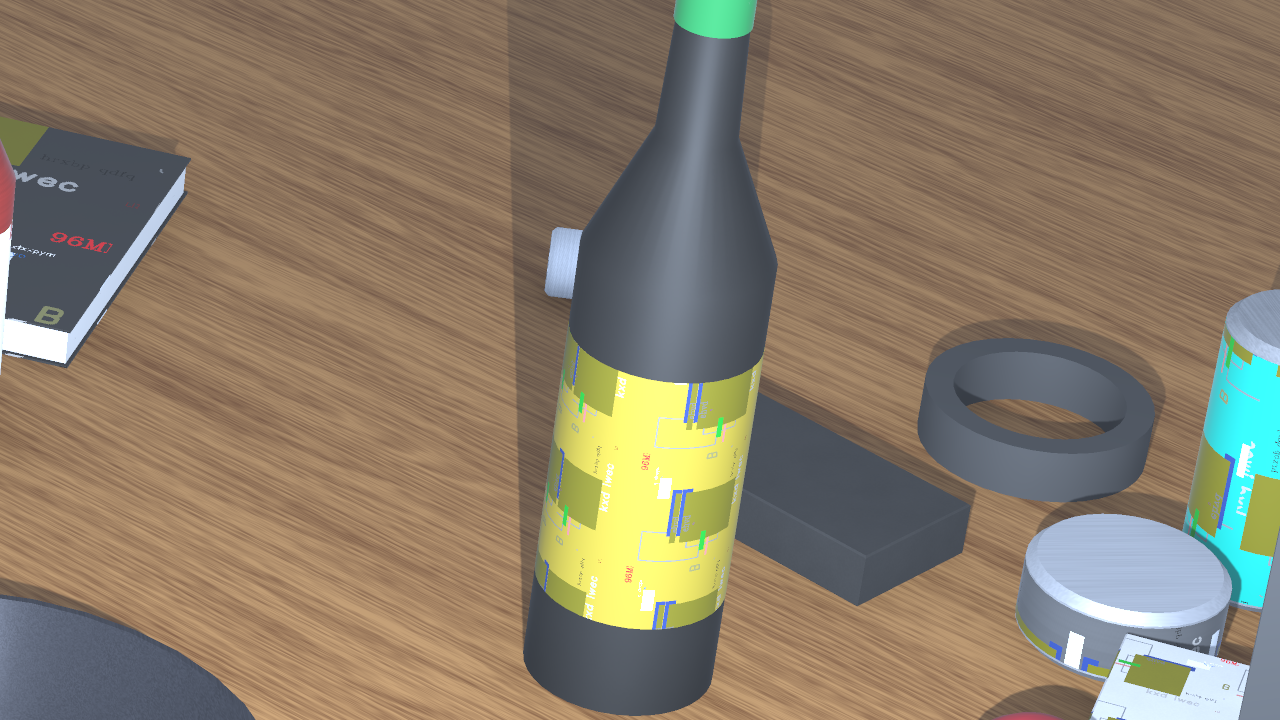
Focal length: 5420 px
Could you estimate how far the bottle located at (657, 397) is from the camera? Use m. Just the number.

2.1

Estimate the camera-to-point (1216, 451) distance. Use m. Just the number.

2.2

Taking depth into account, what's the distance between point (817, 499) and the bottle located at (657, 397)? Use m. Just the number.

0.2

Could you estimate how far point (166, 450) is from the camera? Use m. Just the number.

2.3

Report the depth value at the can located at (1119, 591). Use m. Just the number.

2.2

